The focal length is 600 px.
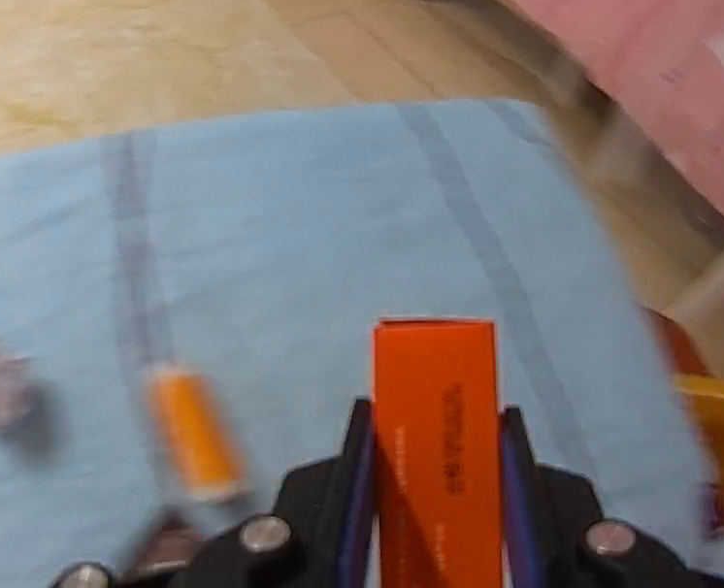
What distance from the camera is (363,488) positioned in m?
0.097

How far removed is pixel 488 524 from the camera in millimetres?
104

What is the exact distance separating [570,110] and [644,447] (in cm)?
140.5

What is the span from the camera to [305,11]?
62.40 inches

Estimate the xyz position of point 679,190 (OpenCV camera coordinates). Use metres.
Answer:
(0.797, -0.264, 1.347)

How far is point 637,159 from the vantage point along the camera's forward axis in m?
1.281

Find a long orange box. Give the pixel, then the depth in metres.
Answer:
(444, 527), 0.105 metres

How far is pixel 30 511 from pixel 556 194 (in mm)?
303

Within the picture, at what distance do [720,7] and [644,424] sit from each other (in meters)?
1.136

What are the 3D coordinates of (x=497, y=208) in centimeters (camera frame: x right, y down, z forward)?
(7.1, -4.5, 30.8)

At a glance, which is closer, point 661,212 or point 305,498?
point 305,498

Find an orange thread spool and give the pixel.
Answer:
(194, 430)

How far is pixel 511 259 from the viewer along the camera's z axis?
0.959 ft

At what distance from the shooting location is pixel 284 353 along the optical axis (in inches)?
9.86

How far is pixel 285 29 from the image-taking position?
1.531 m

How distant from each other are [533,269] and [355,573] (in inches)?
9.19

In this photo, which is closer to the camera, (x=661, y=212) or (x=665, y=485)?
(x=665, y=485)

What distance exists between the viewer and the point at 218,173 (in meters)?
0.292

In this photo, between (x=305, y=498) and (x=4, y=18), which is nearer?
(x=305, y=498)
